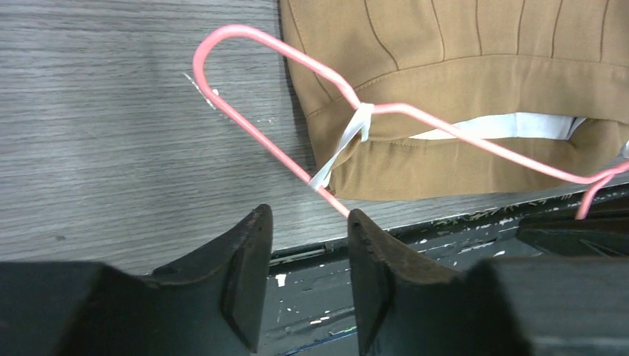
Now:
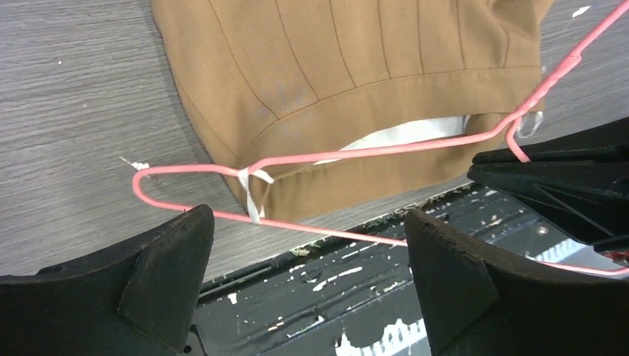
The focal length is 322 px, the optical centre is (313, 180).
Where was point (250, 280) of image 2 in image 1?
[301, 261]
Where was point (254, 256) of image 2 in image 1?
[316, 235]
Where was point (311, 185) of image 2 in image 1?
[402, 162]
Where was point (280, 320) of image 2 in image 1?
[327, 313]
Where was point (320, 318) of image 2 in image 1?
hidden
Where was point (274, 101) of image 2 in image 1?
[396, 44]
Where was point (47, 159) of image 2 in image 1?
[89, 52]
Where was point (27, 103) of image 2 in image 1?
out of view
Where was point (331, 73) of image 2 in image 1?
[460, 29]
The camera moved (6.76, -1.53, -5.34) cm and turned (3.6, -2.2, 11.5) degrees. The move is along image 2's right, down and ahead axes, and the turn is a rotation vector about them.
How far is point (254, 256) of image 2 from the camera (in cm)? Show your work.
Match in image 1: (316, 235)
Lens distortion: small
Without the rotation = (316, 235) rotated by (-3.6, 2.2, -11.5) degrees = (342, 253)
Disparity in x = 342 - 254 = 88 px
Pixels from centre = 342 - 313 = 29 px
Depth = (focal length * move right - pixels from centre * move ahead) / disparity = (322 * 6.76 - 29 * (-5.34)) / 88 = (2176.72 - (-154.86)) / 88 = 2331.58 / 88 = 26.5 cm
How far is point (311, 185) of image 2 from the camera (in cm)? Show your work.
Match in image 1: (402, 162)
Lens distortion: small
Without the rotation = (402, 162) rotated by (-3.6, 2.2, -11.5) degrees = (412, 163)
Disparity in x = 412 - 311 = 101 px
Pixels from centre = 412 - 313 = 99 px
Depth = (focal length * move right - pixels from centre * move ahead) / disparity = (322 * 6.76 - 99 * (-5.34)) / 101 = (2176.72 - (-528.66)) / 101 = 2705.38 / 101 = 26.8 cm
